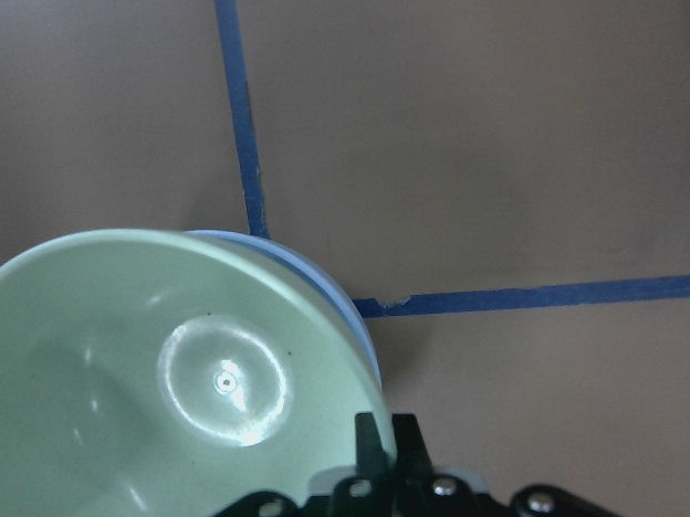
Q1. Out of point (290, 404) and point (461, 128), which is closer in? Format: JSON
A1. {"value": "point (290, 404)"}

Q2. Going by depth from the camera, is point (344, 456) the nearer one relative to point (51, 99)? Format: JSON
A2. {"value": true}

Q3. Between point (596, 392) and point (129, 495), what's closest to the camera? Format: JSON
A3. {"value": "point (129, 495)"}

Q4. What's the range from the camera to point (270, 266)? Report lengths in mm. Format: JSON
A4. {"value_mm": 134}

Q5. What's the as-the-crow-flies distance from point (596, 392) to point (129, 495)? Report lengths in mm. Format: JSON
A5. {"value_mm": 200}

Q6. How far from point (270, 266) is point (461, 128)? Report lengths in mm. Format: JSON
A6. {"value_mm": 132}

